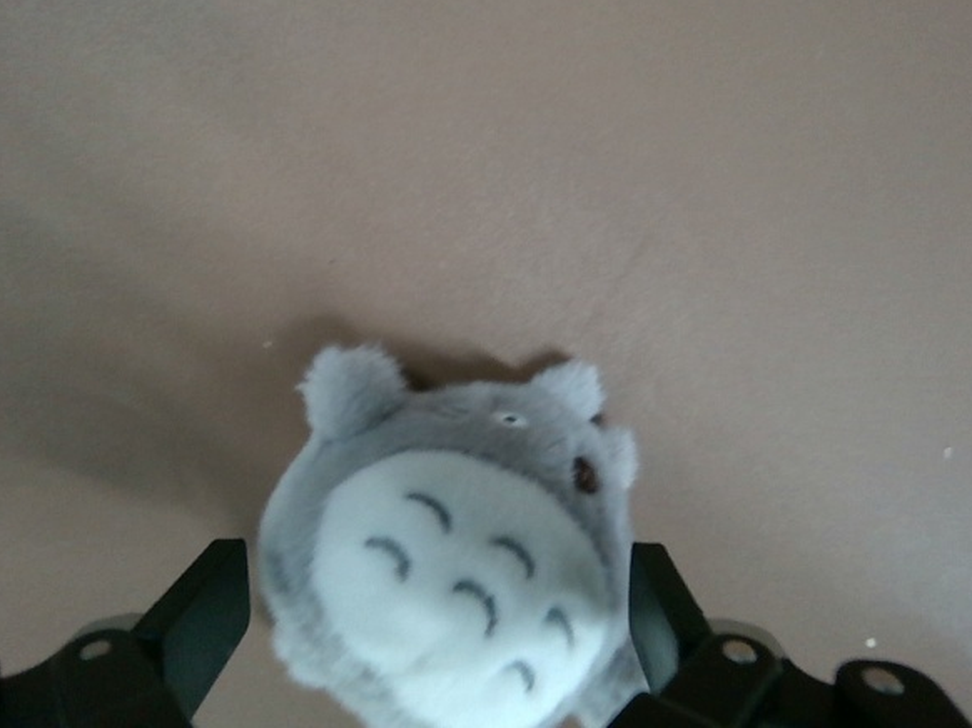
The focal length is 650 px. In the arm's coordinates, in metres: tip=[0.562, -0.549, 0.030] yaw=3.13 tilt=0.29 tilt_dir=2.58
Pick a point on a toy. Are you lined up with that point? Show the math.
Toy: pixel (450, 561)
Where the gripper would land: (438, 579)
Error right in the image ≈ 0.000 m
Error up in the image ≈ 0.014 m
Image right, in the arm's axes = (cos(yaw), sin(yaw)) = (cos(3.13), sin(3.13)) = (-1.000, 0.012)
Image up, in the arm's axes = (-sin(yaw), cos(yaw)) = (-0.012, -1.000)
Move = error right · image right + error up · image up = 0.000 · (-1.000, 0.012) + 0.014 · (-0.012, -1.000) = (0.000, -0.014) m
Goal = tip + move = (0.562, -0.549) + (0.000, -0.014) = (0.562, -0.563) m
Length of the move = √(0.000² + (-0.014)²) = 0.014 m
Lined up (within 0.02 m)? 0.014 < 0.02, so yes
